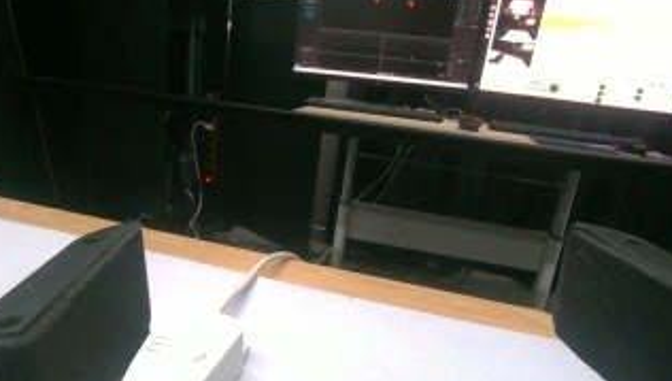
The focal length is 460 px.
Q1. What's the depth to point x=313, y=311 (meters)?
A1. 0.383 meters

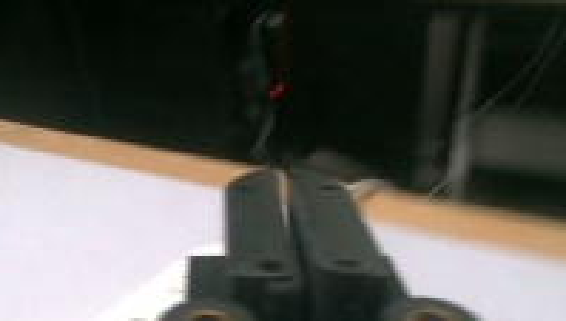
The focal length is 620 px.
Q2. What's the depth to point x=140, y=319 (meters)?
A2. 0.283 meters

